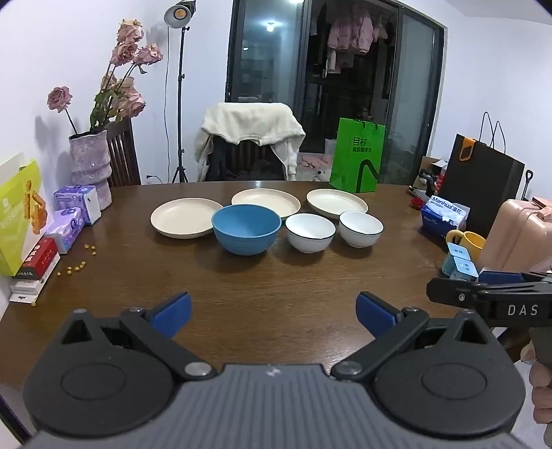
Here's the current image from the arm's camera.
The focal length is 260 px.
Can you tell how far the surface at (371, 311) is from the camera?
11 cm.
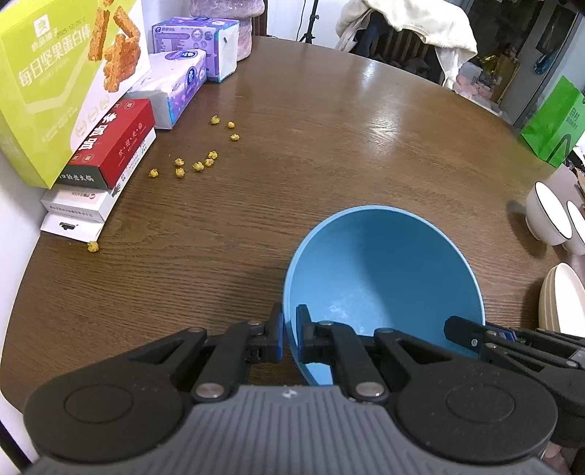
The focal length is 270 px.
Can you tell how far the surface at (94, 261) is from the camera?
21 cm.
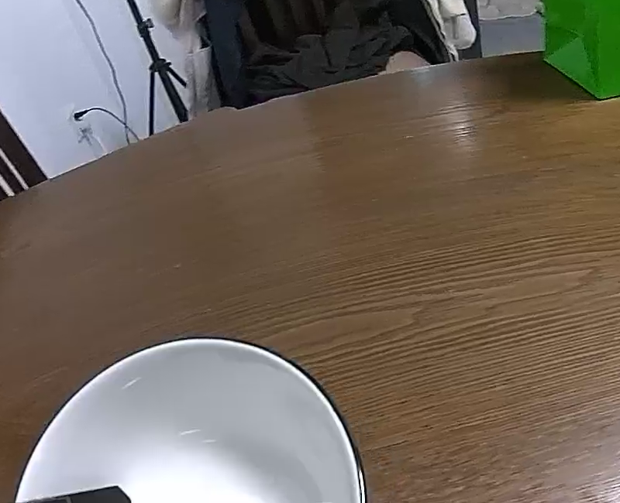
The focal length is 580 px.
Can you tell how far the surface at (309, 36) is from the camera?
123 cm.
